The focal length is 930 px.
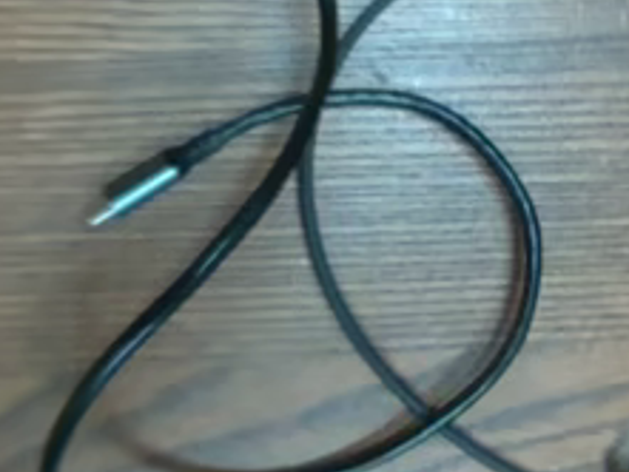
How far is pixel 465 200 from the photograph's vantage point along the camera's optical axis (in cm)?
27.5

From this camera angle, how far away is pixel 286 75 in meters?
0.269

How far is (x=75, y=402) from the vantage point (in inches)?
10.69

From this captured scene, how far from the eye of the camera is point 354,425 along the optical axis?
27.8 centimetres

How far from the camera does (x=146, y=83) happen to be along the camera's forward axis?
26.7 centimetres

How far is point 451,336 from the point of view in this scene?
0.277 metres

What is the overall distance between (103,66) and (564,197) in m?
0.141

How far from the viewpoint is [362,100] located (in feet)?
0.883

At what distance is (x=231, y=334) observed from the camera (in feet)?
0.899

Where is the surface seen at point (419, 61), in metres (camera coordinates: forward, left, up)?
(0.271, -0.031, 0.052)

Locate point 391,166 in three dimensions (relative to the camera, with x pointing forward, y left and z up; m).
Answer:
(0.273, -0.022, 0.021)

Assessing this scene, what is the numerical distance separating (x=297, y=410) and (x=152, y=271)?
0.059 m

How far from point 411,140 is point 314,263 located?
46mm

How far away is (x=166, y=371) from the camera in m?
0.274

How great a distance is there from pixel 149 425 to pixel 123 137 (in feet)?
0.277

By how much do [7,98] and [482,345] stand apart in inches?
6.20

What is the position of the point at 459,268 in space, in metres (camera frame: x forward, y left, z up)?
(0.276, -0.043, -0.009)
